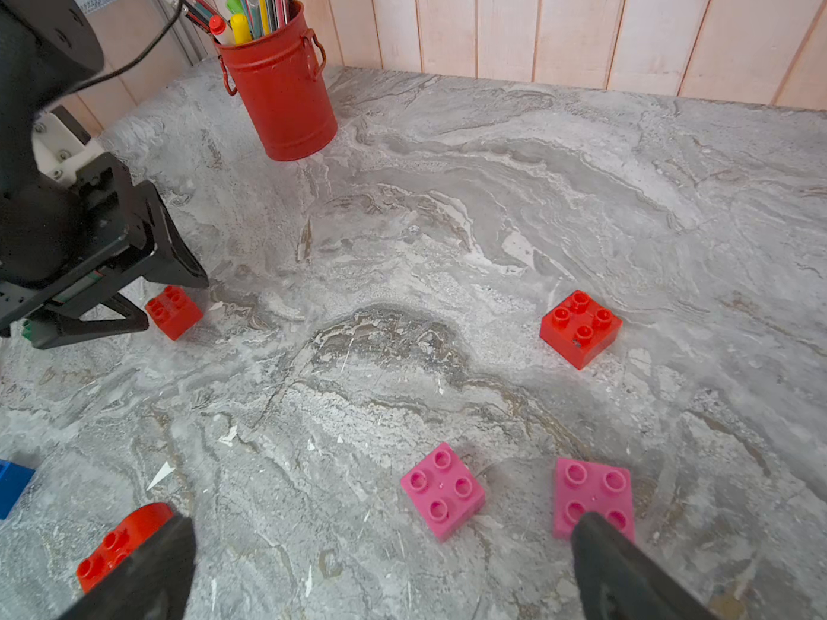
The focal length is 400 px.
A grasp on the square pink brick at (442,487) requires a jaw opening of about 3.2 centimetres.
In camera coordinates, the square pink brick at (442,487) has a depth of 20.6 centimetres.
